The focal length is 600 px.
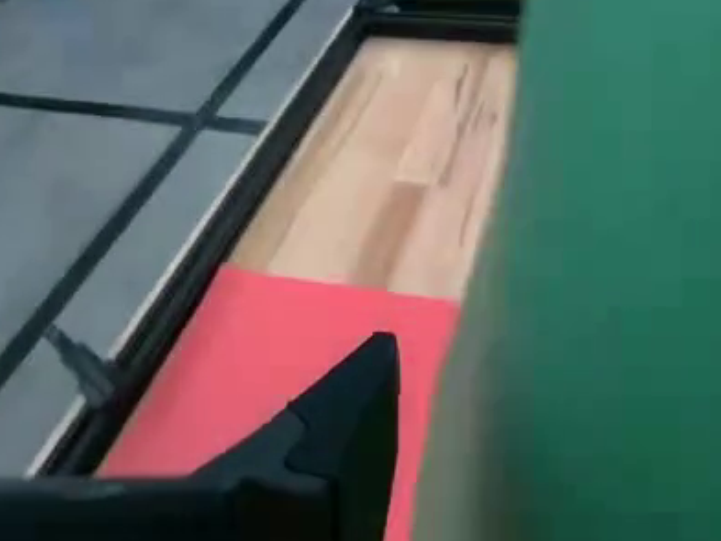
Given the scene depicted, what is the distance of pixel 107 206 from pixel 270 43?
36.48 inches

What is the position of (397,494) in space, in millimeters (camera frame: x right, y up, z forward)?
(21, -123, 327)

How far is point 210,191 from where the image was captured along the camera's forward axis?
182.5cm

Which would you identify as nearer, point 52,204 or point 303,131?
point 303,131

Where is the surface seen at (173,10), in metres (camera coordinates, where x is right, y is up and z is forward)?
(-0.809, 1.136, 2.649)

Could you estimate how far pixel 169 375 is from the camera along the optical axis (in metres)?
0.40

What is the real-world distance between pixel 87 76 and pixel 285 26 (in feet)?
2.58

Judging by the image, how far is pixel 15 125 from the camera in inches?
88.13

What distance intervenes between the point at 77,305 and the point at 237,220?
1.31 meters

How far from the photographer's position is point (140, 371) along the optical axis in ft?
1.31

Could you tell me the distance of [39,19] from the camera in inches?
109.94

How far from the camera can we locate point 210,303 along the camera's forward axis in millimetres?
435

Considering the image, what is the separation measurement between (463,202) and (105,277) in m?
1.43

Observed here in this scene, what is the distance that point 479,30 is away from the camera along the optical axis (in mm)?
595

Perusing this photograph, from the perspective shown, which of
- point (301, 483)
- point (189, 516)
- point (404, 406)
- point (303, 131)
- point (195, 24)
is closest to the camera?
point (189, 516)

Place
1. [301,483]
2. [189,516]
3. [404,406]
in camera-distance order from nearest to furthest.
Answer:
[189,516] → [301,483] → [404,406]

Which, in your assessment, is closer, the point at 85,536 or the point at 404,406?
the point at 85,536

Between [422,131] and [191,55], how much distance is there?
6.850ft

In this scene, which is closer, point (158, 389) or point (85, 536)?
point (85, 536)

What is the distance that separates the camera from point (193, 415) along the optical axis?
0.38m

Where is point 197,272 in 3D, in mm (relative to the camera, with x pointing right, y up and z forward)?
(-117, -1, 444)

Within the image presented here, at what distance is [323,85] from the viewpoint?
1.913ft

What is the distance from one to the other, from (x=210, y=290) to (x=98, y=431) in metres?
0.12
